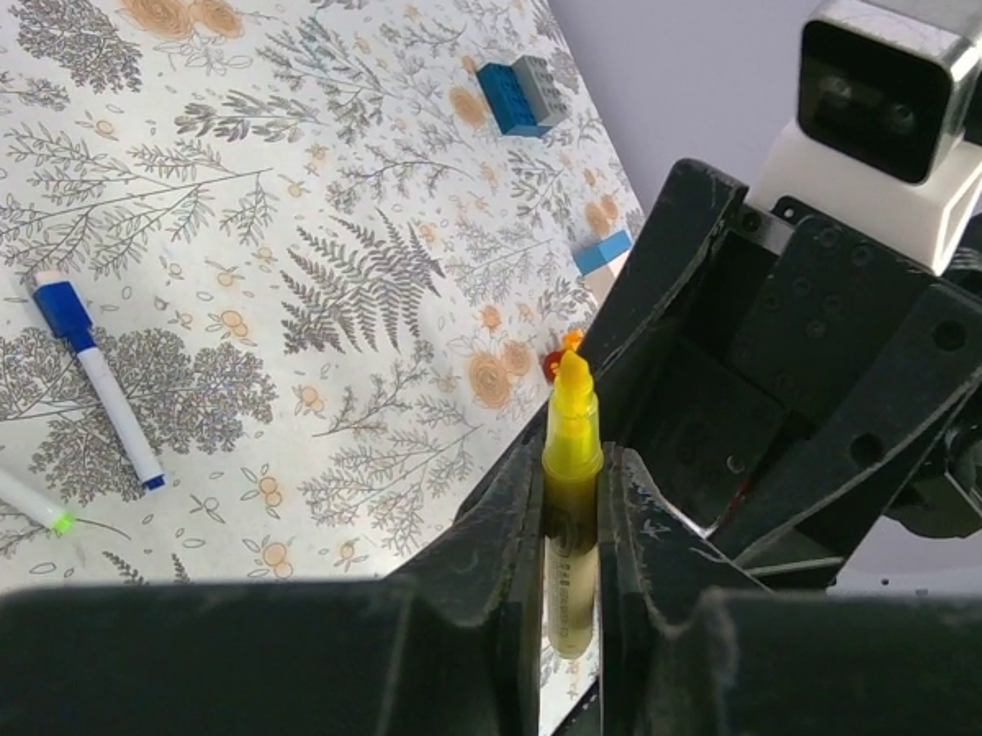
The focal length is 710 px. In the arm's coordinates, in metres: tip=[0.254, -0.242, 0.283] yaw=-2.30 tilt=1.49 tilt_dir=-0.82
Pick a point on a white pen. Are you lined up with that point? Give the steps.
White pen: pixel (54, 295)
Going straight down, the gripper lands at: (105, 643)
Error right in the picture ≈ -0.074 m
Error up in the picture ≈ 0.137 m
Picture right, in the arm's axes = (cos(yaw), sin(yaw)) = (cos(-2.30), sin(-2.30)) = (-0.666, -0.746)
Picture up, in the arm's axes = (-sin(yaw), cos(yaw)) = (0.746, -0.666)
Move = error right · picture right + error up · picture up = -0.074 · (-0.666, -0.746) + 0.137 · (0.746, -0.666) = (0.151, -0.036) m
Target = tip + move = (0.254, -0.242) + (0.151, -0.036) = (0.405, -0.278) m
Length of the move = √(0.151² + (-0.036)²) = 0.155 m
Lined up (within 0.02 m)? 0.155 ≥ 0.02, so no
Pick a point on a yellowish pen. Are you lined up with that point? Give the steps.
Yellowish pen: pixel (570, 432)
Going straight down, the gripper lands at: (105, 643)
Error right in the picture ≈ -0.024 m (as if seen from straight overhead; perspective puts the point's pixel right of the landing spot)
Error up in the picture ≈ -0.009 m (as if seen from straight overhead; perspective puts the point's pixel above the landing spot)
Picture right, in the arm's axes = (cos(yaw), sin(yaw)) = (cos(-2.30), sin(-2.30)) = (-0.666, -0.746)
Picture up, in the arm's axes = (-sin(yaw), cos(yaw)) = (0.746, -0.666)
Move = error right · picture right + error up · picture up = -0.024 · (-0.666, -0.746) + (-0.009) · (0.746, -0.666) = (0.009, 0.024) m
Target = tip + move = (0.254, -0.242) + (0.009, 0.024) = (0.263, -0.218) m
Length of the move = √(0.009² + 0.024²) = 0.026 m
Lined up (within 0.02 m)? 0.026 ≥ 0.02, so no
